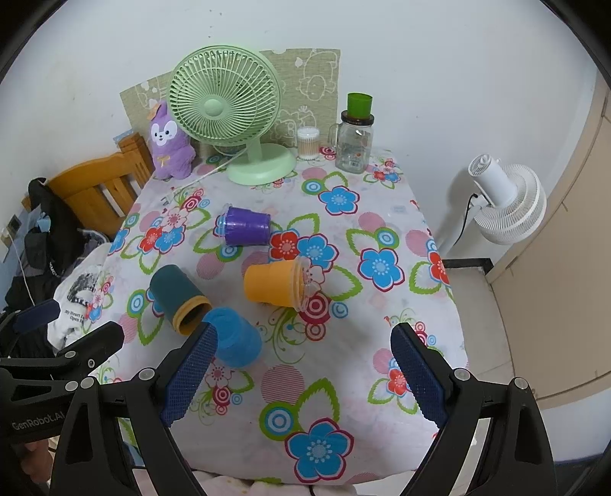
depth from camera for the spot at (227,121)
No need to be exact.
0.34 metres
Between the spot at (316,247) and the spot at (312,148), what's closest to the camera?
the spot at (316,247)
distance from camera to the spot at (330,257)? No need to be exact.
0.39 metres
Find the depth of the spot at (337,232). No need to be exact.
0.42 metres
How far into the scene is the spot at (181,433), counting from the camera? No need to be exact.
0.23 metres
